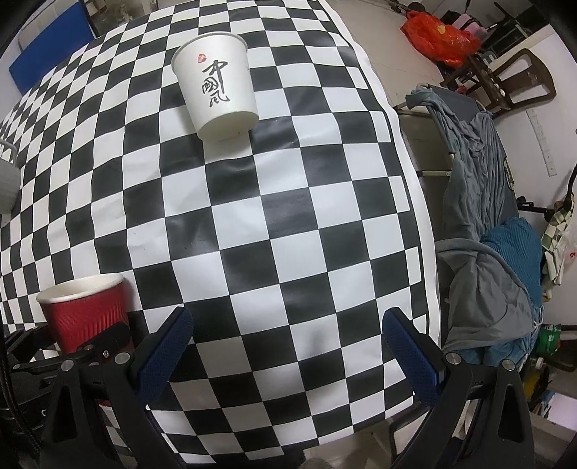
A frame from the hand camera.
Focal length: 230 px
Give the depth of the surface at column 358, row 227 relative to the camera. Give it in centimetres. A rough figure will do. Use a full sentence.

The z-distance from the camera to the surface at column 358, row 227 is 22 cm.

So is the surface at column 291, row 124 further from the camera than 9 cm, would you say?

yes

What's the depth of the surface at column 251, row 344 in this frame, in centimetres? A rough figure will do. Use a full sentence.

The surface at column 251, row 344 appears at a camera distance of 19 cm.

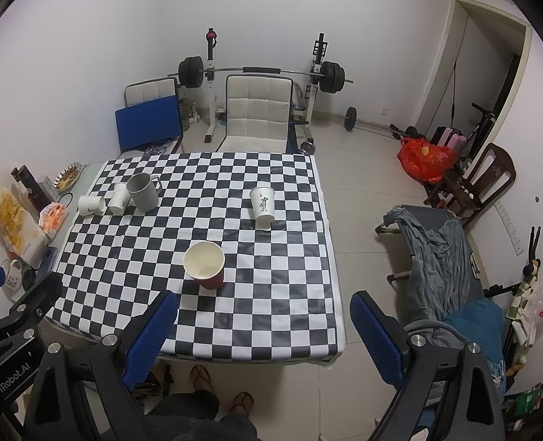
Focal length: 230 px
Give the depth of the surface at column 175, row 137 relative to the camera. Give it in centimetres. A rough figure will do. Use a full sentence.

The z-distance from the camera to the surface at column 175, row 137 is 142 cm.

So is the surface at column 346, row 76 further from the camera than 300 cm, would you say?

no

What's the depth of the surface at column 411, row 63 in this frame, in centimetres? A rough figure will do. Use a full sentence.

The surface at column 411, row 63 appears at a camera distance of 182 cm.

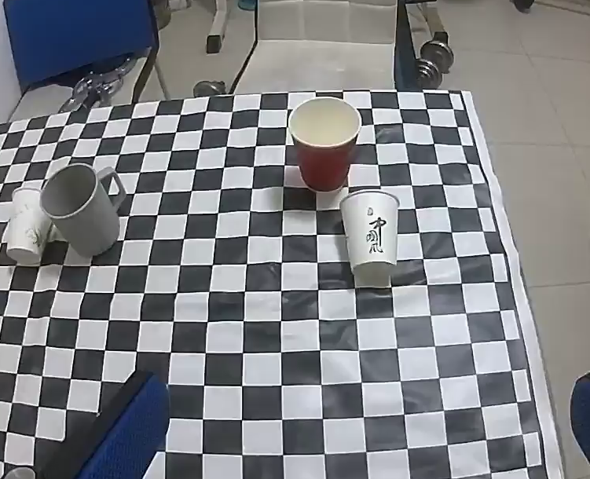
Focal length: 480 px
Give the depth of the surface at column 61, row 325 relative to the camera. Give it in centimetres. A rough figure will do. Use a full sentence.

The z-distance from the camera to the surface at column 61, row 325 is 59 cm.

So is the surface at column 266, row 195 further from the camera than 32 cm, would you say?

yes

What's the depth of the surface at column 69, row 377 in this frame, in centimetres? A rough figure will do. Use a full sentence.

The surface at column 69, row 377 appears at a camera distance of 56 cm.

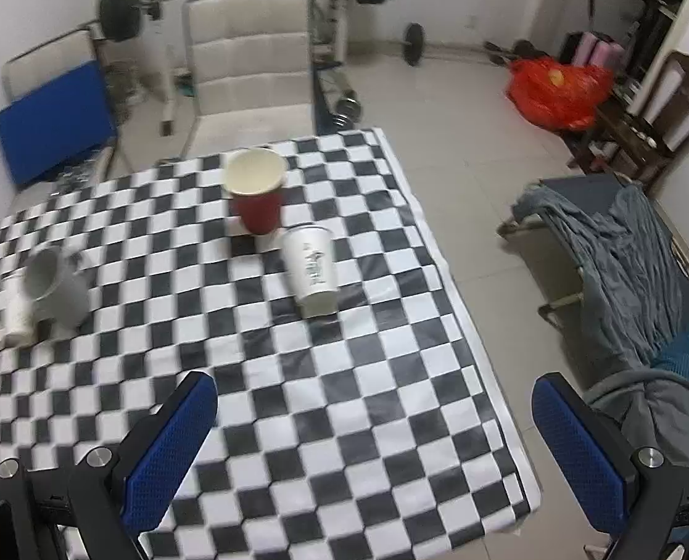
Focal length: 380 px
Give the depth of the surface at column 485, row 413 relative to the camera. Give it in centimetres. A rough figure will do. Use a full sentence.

The z-distance from the camera to the surface at column 485, row 413 is 45 cm.

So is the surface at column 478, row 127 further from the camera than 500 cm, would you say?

no

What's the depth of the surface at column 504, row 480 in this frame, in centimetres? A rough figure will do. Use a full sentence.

The surface at column 504, row 480 appears at a camera distance of 41 cm.

